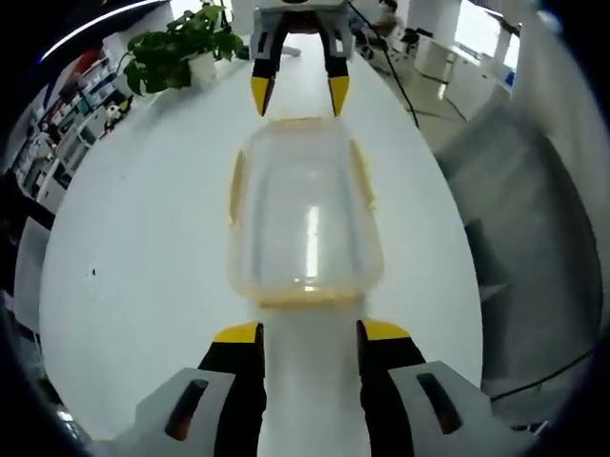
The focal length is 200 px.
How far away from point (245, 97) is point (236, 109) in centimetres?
5.3

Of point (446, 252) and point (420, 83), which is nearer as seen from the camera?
point (446, 252)

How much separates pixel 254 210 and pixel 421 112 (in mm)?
2286

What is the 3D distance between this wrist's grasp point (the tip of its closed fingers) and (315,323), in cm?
6.7

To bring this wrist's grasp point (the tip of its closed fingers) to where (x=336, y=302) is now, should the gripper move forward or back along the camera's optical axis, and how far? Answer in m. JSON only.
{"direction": "forward", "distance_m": 0.062}

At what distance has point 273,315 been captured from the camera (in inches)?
7.13

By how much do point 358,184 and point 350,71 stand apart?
0.430 meters

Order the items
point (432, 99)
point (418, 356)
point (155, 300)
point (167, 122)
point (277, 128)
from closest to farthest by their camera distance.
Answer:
1. point (418, 356)
2. point (155, 300)
3. point (277, 128)
4. point (167, 122)
5. point (432, 99)

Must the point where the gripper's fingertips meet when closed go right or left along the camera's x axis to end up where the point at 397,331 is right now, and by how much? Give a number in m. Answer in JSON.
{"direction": "right", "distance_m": 0.046}

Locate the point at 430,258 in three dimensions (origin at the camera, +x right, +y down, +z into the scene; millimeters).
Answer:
(139, 34, 203)

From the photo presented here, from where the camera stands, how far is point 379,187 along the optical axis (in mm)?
246

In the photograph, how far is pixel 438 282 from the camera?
19.0cm

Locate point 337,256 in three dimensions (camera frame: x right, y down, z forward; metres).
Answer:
(0.029, 0.029, 0.207)

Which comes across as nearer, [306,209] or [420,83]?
[306,209]

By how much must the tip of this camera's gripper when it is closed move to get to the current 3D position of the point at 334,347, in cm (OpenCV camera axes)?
(2.5, 6.1, 4.2)

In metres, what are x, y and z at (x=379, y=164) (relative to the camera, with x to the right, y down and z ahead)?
(0.098, -0.092, 0.264)

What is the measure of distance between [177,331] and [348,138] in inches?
13.78

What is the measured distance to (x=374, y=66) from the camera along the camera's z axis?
2045 millimetres

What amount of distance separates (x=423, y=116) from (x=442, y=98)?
0.973 m

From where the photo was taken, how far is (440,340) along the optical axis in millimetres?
160

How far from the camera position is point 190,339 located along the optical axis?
0.165 metres

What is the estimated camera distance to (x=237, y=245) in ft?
0.702

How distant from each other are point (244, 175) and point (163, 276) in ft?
0.562

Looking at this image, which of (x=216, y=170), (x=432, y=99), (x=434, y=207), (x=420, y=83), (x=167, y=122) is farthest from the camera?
(x=420, y=83)

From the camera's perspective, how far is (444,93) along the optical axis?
1.984 m

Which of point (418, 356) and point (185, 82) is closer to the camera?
point (418, 356)

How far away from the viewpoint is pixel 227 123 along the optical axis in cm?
32.0
